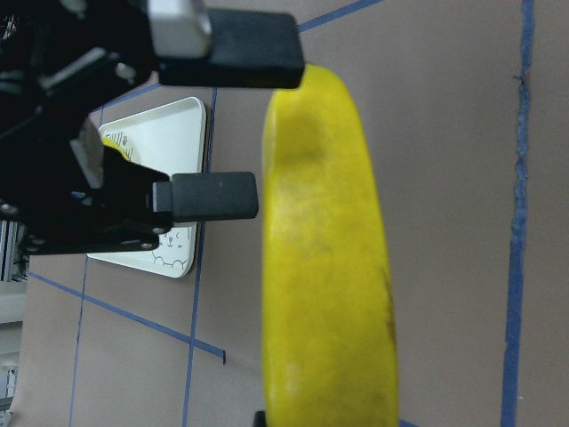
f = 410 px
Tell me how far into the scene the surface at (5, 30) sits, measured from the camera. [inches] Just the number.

4.5

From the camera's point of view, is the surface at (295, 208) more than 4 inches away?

yep

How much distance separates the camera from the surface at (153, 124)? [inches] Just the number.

27.6

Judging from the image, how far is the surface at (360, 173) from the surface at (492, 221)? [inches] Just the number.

9.0

